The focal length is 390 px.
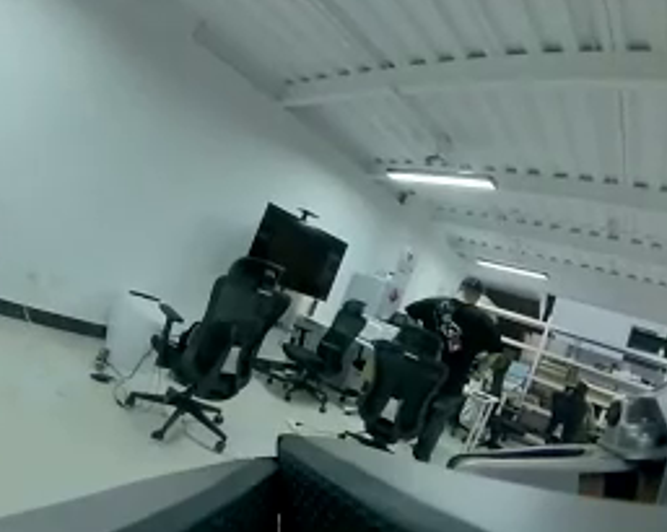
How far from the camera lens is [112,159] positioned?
2866 mm

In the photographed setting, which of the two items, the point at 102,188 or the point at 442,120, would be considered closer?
the point at 102,188

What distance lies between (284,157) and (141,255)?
1864 millimetres

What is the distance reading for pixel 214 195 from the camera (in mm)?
3654

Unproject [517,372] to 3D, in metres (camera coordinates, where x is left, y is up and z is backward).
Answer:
(-2.488, -1.425, -5.060)

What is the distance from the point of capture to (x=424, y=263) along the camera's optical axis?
5.878 m

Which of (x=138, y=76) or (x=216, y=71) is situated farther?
(x=216, y=71)

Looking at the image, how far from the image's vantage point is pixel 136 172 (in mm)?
3039

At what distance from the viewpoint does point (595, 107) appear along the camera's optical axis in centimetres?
259.8

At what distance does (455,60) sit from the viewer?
269.8 cm

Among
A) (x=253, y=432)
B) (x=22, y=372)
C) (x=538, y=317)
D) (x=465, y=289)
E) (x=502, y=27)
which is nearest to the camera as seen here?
(x=22, y=372)

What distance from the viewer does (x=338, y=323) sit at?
4384 mm

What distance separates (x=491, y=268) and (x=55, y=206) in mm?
5589

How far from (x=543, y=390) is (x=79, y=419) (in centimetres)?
525.6

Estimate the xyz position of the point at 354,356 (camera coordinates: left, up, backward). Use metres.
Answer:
(-0.237, -0.999, -4.283)

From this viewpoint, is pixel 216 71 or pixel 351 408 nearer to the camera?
pixel 216 71

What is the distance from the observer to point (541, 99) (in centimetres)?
278.4

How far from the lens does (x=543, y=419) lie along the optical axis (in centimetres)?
459.2

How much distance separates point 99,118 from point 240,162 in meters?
1.435

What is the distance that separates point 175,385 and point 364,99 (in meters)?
3.142

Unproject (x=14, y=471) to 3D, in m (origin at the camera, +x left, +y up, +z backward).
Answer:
(1.292, -0.878, -1.211)

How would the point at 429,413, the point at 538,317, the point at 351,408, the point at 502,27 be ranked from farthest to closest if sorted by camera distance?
the point at 538,317 → the point at 351,408 → the point at 429,413 → the point at 502,27

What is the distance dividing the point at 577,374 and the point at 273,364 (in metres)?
3.932
